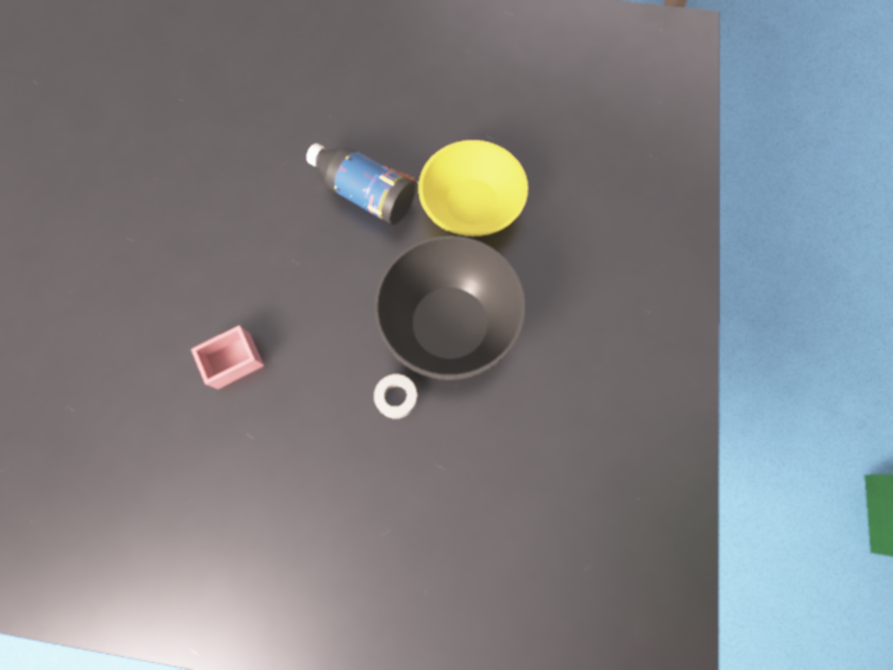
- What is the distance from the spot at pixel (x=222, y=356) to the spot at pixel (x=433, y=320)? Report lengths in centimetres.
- 30.1 cm.
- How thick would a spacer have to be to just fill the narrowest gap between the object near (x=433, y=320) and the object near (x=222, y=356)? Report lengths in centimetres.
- 17.7 cm.
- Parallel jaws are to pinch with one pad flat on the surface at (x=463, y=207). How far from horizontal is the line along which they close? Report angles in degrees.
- 90 degrees.
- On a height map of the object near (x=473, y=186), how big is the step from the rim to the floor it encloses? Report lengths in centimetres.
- 4.0 cm.
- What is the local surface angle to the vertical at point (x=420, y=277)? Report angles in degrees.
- 37 degrees.
